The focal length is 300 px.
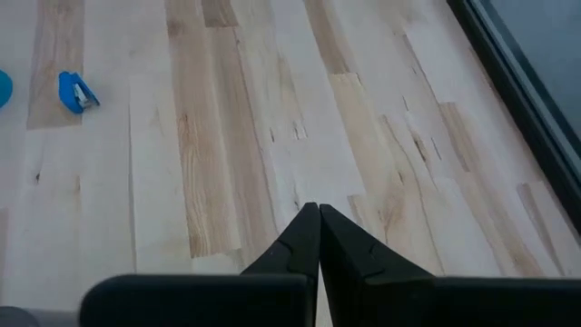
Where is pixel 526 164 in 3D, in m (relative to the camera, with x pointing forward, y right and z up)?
(0.349, 0.280, 0.000)

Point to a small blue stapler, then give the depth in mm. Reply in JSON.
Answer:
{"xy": [77, 91], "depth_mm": 282}

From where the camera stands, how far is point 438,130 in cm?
34.9

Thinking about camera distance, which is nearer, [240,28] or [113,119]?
[113,119]

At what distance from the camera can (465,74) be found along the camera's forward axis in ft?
1.28

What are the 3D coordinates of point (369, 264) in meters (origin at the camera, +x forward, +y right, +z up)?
(0.063, 0.016, -0.021)

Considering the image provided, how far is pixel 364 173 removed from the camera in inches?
12.29

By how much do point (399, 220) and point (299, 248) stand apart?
254 mm

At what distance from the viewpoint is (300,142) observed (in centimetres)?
31.4

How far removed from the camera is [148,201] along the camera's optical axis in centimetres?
26.7

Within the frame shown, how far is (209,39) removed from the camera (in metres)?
0.35

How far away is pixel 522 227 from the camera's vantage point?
0.32 m

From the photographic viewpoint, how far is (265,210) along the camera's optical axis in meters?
0.28

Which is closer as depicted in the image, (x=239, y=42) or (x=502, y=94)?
(x=239, y=42)

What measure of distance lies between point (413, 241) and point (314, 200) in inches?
4.16

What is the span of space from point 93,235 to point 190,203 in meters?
0.08

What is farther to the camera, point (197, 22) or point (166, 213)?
point (197, 22)

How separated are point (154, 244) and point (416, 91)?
13.19 inches
